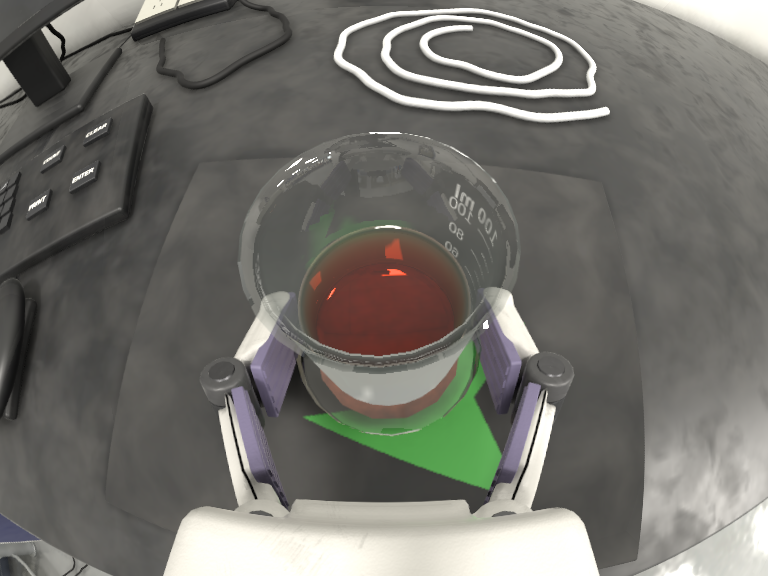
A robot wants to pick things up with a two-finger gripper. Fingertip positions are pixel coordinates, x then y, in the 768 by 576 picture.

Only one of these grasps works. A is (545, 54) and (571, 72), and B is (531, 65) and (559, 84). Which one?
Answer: B

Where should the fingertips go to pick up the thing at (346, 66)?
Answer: [[409, 41], [440, 45]]

